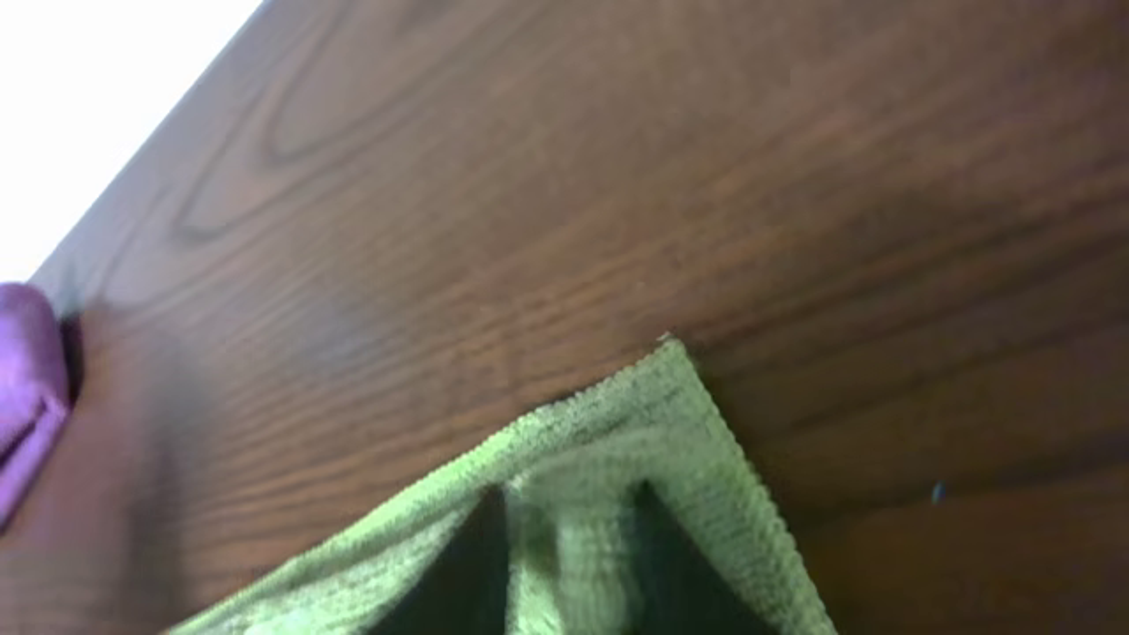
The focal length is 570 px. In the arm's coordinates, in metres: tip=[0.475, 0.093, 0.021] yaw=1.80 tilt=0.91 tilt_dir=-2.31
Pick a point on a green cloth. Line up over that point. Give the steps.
Green cloth: at (637, 431)
Where the gripper would land: (648, 516)
Offset right in the image ≈ 0.000 m
Offset up in the image ≈ 0.017 m
Image right, in the arm's axes = (cos(yaw), sin(yaw)) = (cos(1.80), sin(1.80)) = (-0.227, 0.974)
Image up, in the arm's axes = (-sin(yaw), cos(yaw)) = (-0.974, -0.227)
Move = offset right * image right + offset up * image up = 0.000 * (-0.227, 0.974) + 0.017 * (-0.974, -0.227) = (-0.017, -0.004) m
Target = tip + move = (0.475, 0.093) + (-0.017, -0.004) = (0.458, 0.089) m
Length of the move = sqrt((-0.017)^2 + (-0.004)^2) = 0.017 m
Lined up before moving (within 0.02 m)? 0.017 < 0.02, so yes
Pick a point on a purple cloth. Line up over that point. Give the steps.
Purple cloth: at (32, 367)
Where the gripper would land: (648, 516)
Offset right in the image ≈ -0.402 m
Offset up in the image ≈ 0.071 m
Image right, in the arm's axes = (cos(yaw), sin(yaw)) = (cos(1.80), sin(1.80)) = (-0.227, 0.974)
Image up, in the arm's axes = (-sin(yaw), cos(yaw)) = (-0.974, -0.227)
Move = offset right * image right + offset up * image up = -0.402 * (-0.227, 0.974) + 0.071 * (-0.974, -0.227) = (0.022, -0.408) m
Target = tip + move = (0.475, 0.093) + (0.022, -0.408) = (0.497, -0.315) m
Length of the move = sqrt(0.022^2 + (-0.408)^2) = 0.409 m
Lined up before moving (within 0.02 m)? 0.409 >= 0.02, so no
